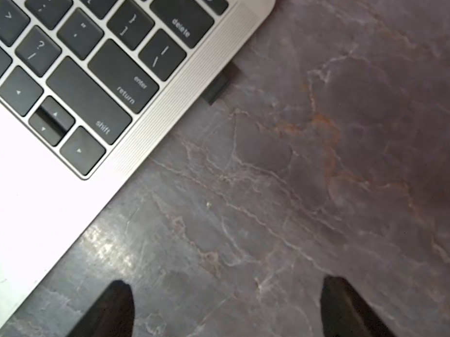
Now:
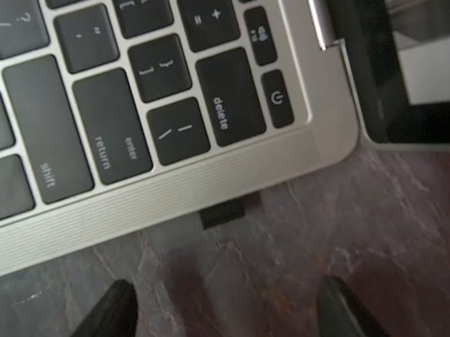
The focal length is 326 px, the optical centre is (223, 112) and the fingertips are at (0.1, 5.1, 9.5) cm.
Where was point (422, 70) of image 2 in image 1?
out of view
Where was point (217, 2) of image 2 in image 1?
out of view
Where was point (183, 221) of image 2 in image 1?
[197, 110]
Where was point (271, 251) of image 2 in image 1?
[265, 99]
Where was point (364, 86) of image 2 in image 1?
out of view
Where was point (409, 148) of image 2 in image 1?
out of view
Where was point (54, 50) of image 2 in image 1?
[66, 52]
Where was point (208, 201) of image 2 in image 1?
[202, 87]
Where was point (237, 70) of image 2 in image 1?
out of view
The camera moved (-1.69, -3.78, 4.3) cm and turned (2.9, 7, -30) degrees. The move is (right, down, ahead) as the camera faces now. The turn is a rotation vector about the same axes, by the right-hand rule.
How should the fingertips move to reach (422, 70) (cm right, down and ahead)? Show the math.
Match in image 1: out of view, so can't triangulate
Depth by eye ≈ 8.4 cm
Right of the camera = (x - centre x) · depth / focal length = (422 - 223) · 8.4 / 326 = 5.1 cm
Down from the camera = (y - centre y) · depth / focal length = (70 - 112) · 8.4 / 326 = -1.1 cm
Offset = (right, down, depth) - fingertips = (5.1, -1.1, 8.4) - (0.1, 5.1, 9.5) = (5.0, -6.2, -1.1) cm
Between the fingers? no
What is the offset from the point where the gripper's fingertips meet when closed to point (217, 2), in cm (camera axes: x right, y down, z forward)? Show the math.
Match in image 1: out of view, so can't triangulate
Depth by eye ≈ 10.0 cm
Right of the camera ≈ -0.2 cm
Down from the camera ≈ -3.1 cm
Offset = (right, down, depth) - fingertips = (-0.2, -3.1, 10.0) - (0.1, 5.1, 9.5) = (-0.3, -8.2, 0.5) cm
Between the fingers? no
